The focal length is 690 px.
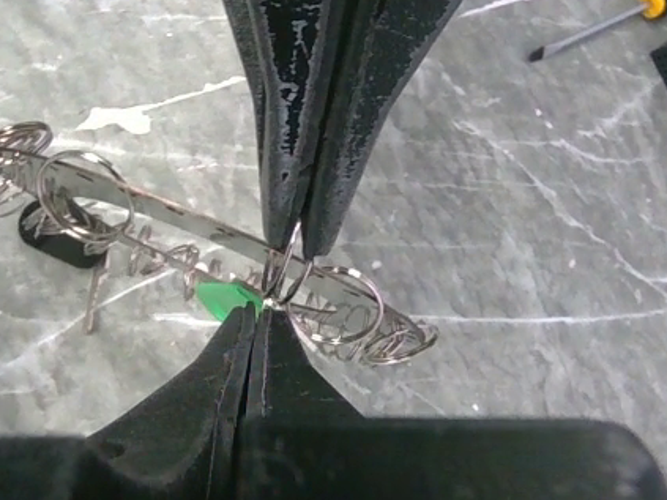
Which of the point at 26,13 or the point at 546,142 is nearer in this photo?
the point at 26,13

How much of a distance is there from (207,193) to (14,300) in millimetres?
103

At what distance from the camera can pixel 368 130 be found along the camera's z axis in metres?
0.11

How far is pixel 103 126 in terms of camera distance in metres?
0.32

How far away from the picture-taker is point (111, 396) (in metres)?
0.31

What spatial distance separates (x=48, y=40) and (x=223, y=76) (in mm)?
86

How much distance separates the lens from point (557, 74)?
43.0cm

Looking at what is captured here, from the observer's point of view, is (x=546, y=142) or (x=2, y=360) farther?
(x=546, y=142)

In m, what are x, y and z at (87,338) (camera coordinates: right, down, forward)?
(-0.115, 0.041, 0.311)

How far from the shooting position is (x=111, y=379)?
314 millimetres

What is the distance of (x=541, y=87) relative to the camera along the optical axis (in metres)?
0.42

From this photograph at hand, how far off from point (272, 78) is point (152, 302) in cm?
24.2

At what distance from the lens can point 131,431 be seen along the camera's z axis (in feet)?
0.26

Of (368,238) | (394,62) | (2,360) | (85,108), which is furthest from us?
(368,238)

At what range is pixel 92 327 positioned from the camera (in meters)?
0.31

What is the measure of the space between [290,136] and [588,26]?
39.2 cm

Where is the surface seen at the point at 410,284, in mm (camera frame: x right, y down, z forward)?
(41, 19, 380)

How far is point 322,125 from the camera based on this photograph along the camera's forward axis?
11.0 cm

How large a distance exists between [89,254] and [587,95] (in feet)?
1.04

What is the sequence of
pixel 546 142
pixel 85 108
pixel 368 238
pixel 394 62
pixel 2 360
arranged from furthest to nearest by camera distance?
pixel 546 142
pixel 368 238
pixel 85 108
pixel 2 360
pixel 394 62

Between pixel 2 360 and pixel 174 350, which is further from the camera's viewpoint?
pixel 174 350

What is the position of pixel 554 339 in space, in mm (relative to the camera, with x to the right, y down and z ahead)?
(130, 53, 415)

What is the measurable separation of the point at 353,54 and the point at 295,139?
0.02 meters
